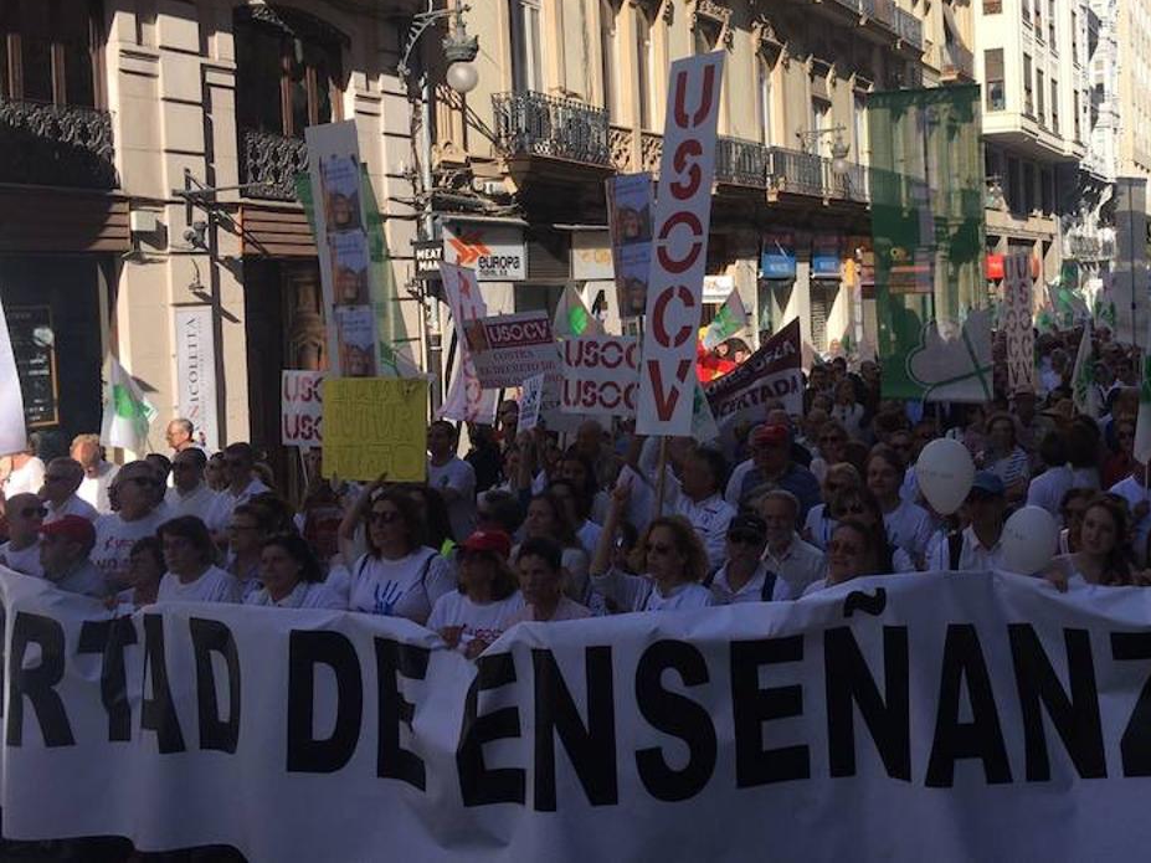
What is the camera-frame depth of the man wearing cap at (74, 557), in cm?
593.8
